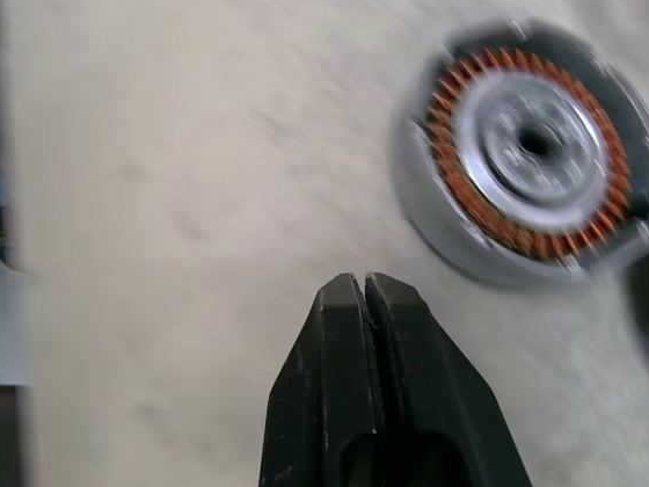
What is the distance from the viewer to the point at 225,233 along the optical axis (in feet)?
0.46

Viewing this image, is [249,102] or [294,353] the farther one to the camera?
[249,102]

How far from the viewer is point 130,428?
11.8cm

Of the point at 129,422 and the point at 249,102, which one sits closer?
the point at 129,422

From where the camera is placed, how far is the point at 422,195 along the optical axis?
5.64 inches

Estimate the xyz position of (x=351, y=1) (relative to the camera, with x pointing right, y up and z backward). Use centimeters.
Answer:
(1.0, 9.1, -17.0)

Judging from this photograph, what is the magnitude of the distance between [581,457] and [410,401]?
0.12 metres

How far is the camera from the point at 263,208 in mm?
145

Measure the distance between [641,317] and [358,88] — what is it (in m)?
0.13

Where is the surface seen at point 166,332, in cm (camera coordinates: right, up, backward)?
(-4.5, -2.5, -12.8)

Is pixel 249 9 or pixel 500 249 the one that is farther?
pixel 249 9

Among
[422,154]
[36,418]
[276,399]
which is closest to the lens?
[276,399]

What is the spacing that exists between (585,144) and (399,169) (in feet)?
0.20

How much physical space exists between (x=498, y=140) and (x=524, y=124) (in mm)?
14

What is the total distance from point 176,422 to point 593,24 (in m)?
0.23

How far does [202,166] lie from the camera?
14.5 cm

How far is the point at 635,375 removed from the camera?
6.21 inches

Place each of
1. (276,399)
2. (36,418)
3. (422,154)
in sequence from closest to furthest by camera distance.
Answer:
(276,399) < (36,418) < (422,154)

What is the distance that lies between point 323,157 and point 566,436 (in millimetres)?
118

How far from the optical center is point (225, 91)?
15.3 cm

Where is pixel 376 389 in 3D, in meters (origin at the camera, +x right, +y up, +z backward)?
(0.007, -0.020, -0.064)

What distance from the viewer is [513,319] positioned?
0.496 feet

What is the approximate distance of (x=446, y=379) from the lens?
0.07 meters
